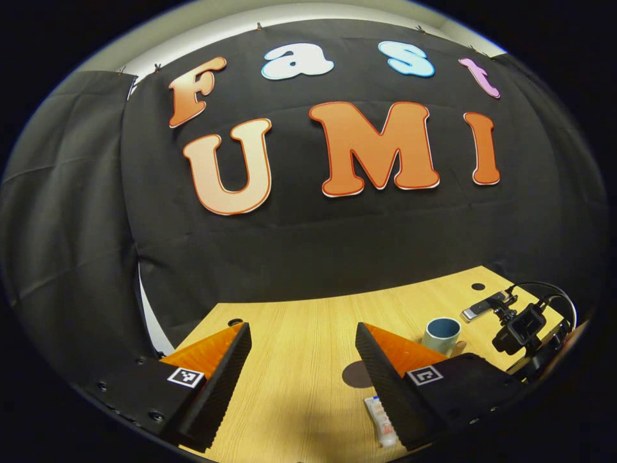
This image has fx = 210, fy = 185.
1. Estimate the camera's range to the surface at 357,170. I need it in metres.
about 0.610 m
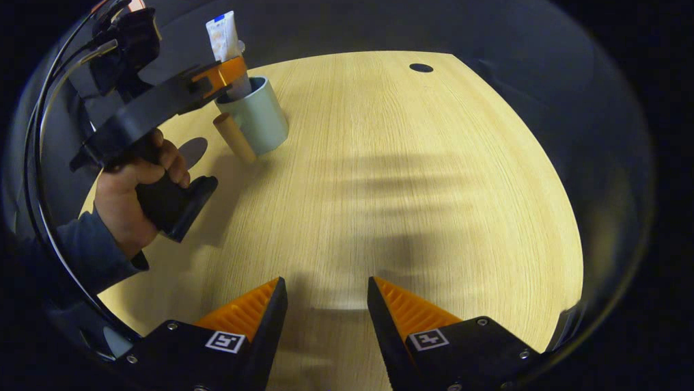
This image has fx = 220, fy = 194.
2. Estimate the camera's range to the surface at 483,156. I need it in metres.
about 0.245 m
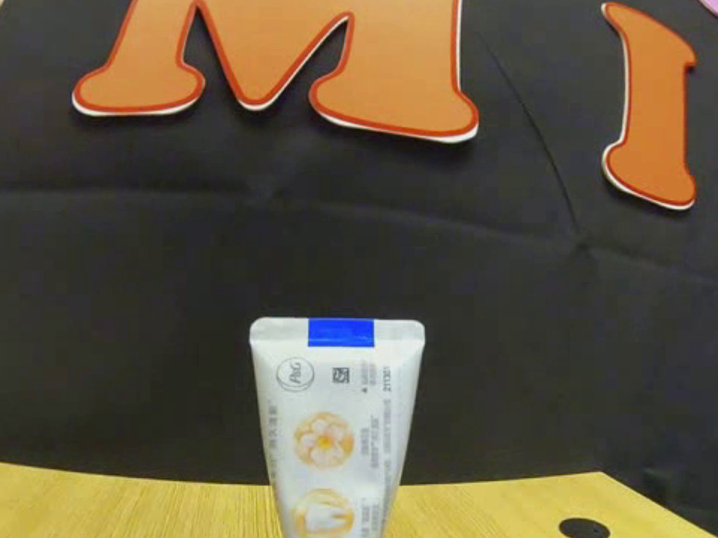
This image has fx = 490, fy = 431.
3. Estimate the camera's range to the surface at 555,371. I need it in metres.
about 0.525 m
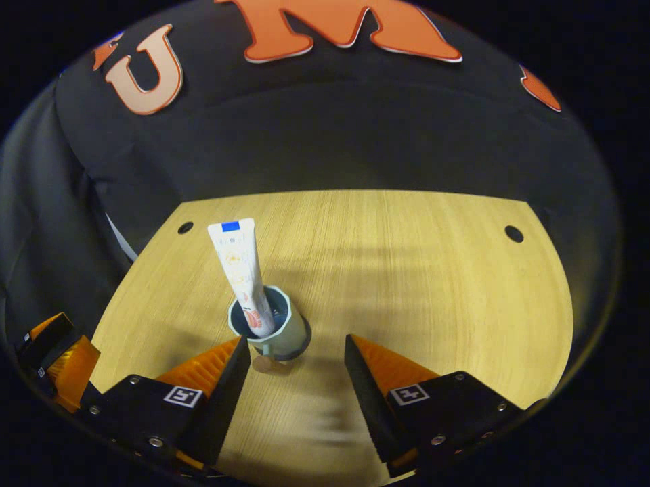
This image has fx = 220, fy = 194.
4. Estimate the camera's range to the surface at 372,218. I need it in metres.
about 0.417 m
